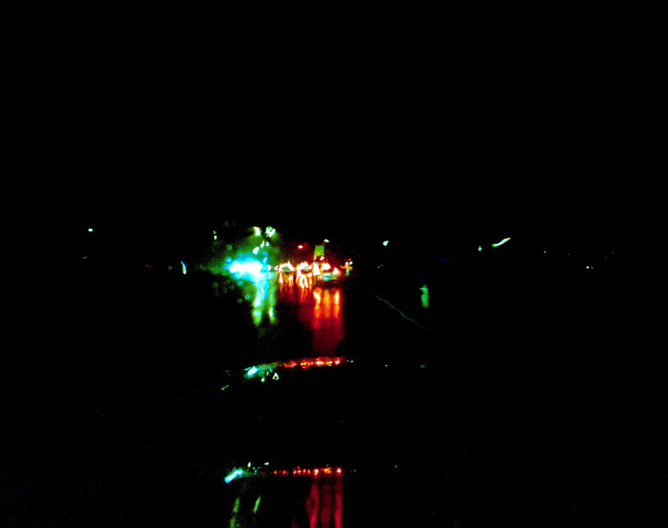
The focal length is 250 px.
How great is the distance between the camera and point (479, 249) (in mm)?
9850

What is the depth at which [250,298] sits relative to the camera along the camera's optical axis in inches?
431

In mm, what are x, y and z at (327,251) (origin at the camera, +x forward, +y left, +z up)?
(68141, 3036, 2870)

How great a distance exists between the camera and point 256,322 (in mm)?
6464

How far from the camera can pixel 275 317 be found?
7041 millimetres

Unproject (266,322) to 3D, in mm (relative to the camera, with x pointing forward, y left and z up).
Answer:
(6503, 1879, -1538)

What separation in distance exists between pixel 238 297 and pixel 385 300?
21.5 ft

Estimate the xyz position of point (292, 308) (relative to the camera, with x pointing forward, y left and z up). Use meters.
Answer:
(8.47, 1.56, -1.54)

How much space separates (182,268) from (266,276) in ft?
65.7

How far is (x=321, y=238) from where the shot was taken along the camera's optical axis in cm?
6782

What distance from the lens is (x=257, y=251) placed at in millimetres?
60196

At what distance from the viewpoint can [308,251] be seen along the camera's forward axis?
67651 millimetres

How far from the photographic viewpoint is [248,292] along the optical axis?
13.4 m

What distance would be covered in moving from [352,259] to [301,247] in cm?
1474

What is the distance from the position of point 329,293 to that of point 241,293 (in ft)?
19.4

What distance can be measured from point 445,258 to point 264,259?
2107 inches

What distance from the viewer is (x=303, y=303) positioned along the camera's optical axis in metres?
9.67
